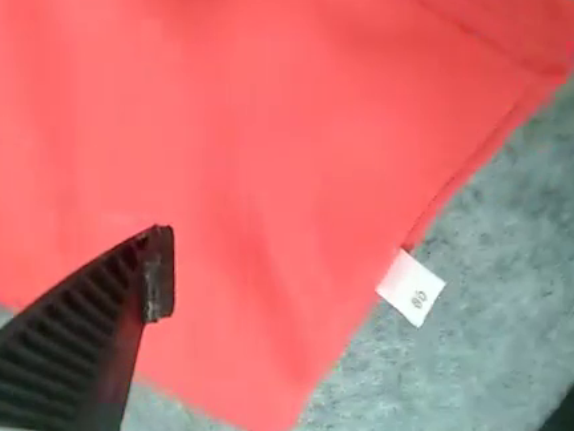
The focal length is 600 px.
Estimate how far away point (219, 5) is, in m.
0.17
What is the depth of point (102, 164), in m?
0.19
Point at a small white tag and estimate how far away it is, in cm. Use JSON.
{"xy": [412, 289], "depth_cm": 20.5}
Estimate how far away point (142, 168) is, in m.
0.19
